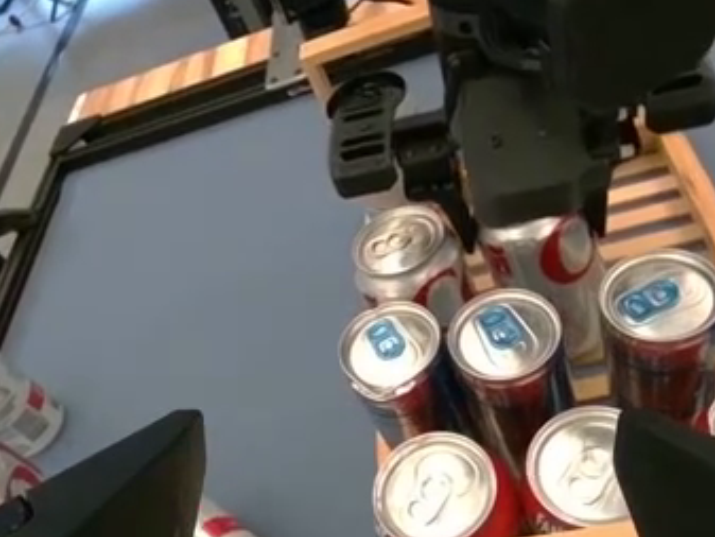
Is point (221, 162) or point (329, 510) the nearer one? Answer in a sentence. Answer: It looks like point (329, 510) is nearer.
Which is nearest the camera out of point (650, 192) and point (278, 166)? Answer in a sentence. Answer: The closer one is point (650, 192).
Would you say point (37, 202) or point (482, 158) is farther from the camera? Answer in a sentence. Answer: I think point (37, 202).
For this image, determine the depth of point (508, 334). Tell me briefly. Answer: Around 0.315 meters.
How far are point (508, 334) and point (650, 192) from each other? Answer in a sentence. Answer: My estimate is 0.290 meters.
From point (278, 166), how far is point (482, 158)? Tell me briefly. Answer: approx 0.467 meters
